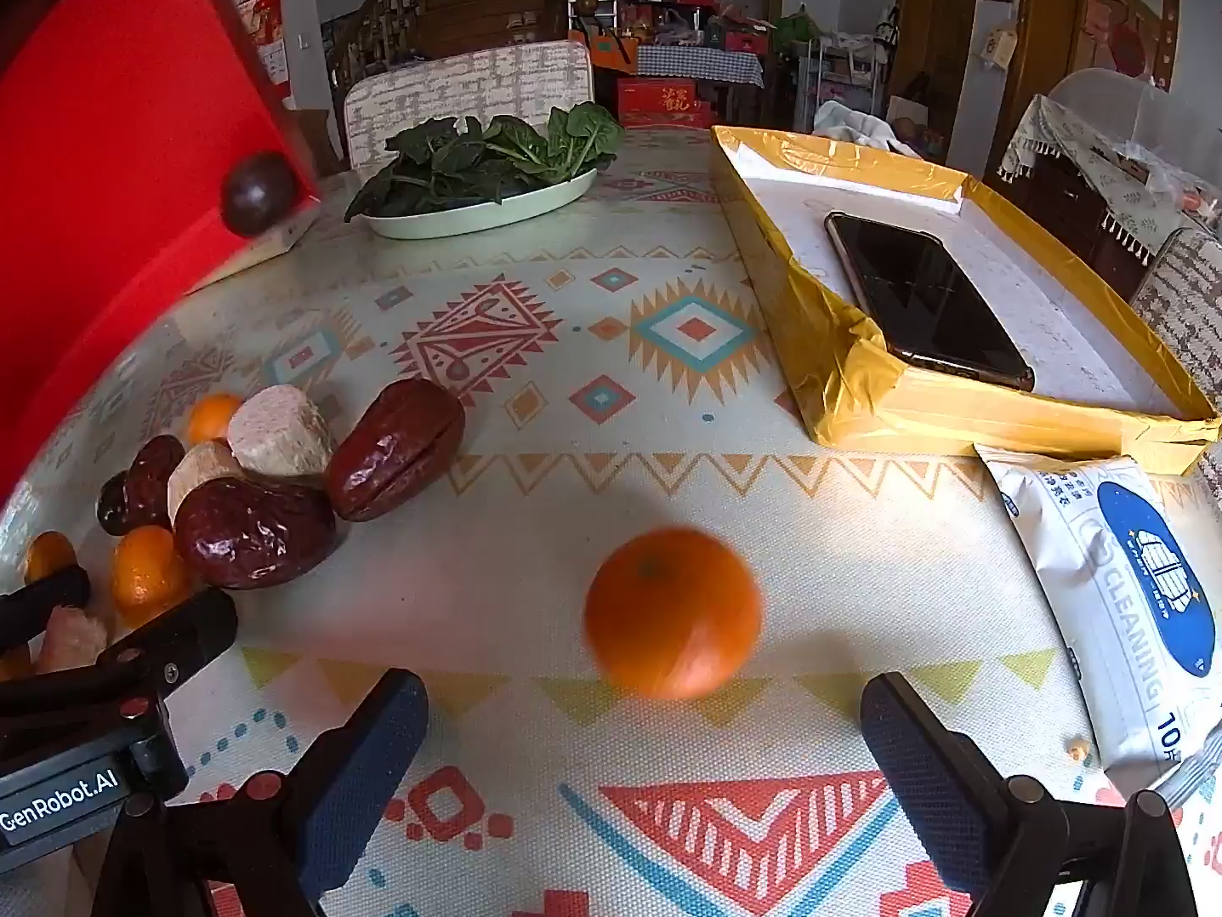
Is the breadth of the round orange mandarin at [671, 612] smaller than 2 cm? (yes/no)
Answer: No.
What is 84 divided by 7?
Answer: 84 divided by 7 is 12.
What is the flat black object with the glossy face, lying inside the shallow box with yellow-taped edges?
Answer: A smartphone
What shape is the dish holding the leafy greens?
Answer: Oval
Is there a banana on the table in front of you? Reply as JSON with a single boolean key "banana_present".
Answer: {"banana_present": false}
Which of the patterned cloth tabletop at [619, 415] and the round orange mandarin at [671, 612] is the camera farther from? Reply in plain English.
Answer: Given the patterned cloth tabletop at [619, 415] and the round orange mandarin at [671, 612], the farther one from the lens is the patterned cloth tabletop.
